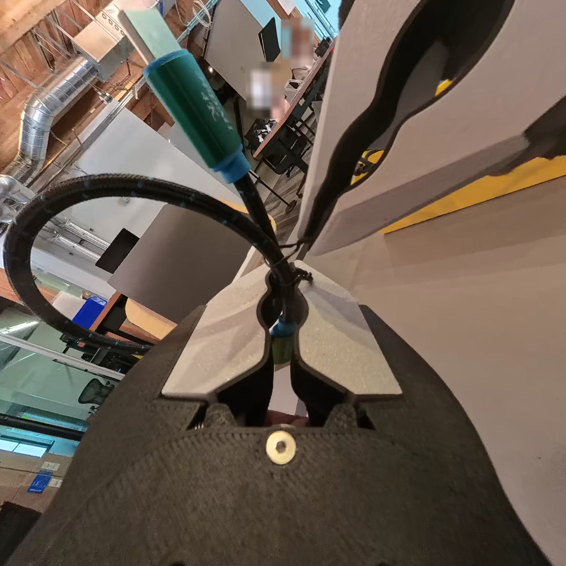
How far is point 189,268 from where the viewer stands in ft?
1.695

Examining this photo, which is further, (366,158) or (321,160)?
(366,158)

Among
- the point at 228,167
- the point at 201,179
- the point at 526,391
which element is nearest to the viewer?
the point at 228,167

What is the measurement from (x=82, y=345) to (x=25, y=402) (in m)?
1.069

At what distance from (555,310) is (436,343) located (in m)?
0.108

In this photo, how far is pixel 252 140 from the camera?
9.301 ft

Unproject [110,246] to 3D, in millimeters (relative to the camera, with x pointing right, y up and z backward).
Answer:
(-1176, 247, -1621)

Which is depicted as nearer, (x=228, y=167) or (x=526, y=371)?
(x=228, y=167)

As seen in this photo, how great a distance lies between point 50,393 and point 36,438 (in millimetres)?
826

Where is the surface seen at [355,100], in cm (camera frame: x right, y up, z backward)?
(2.1, 5.4, -6.9)

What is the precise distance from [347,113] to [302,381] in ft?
0.267

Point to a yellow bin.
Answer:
(459,196)

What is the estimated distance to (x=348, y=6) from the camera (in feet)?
0.218

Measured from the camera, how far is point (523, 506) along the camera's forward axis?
0.180m

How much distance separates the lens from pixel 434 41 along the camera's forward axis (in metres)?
0.070

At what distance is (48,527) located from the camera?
0.139 feet

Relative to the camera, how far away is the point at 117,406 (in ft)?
0.197

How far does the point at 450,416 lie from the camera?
0.058 meters
